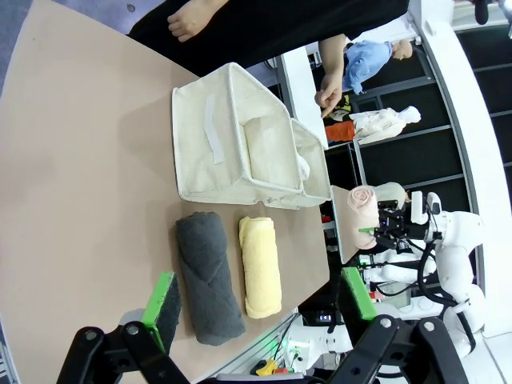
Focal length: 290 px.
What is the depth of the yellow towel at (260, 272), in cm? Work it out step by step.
Actual size: about 20.7 cm
Edges: (256, 218), (265, 317)
Apparent size = sqrt((265 - 256)^2 + (317 - 218)^2) = 99 px
Depth = focal length * actual size / apparent size = 290 * 20.7 / 99 = 60.6 cm
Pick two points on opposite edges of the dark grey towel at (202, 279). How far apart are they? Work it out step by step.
Actual size: about 7.2 cm
Edges: (185, 283), (229, 274)
Apparent size = sqrt((229 - 185)^2 + (283 - 274)^2) = 45 px
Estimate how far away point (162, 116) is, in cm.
47.6
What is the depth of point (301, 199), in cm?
77.4
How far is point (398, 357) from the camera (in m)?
0.092
